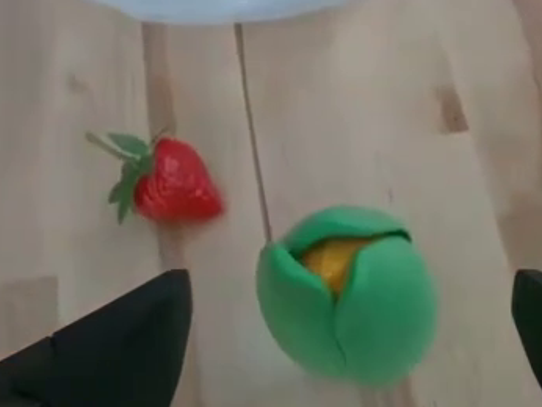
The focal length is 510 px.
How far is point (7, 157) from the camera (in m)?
0.227
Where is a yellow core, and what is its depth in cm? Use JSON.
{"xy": [326, 260], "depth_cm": 10.8}
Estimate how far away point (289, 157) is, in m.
0.209
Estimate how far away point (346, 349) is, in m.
0.114
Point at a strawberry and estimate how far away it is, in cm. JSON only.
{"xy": [166, 190], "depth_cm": 18.1}
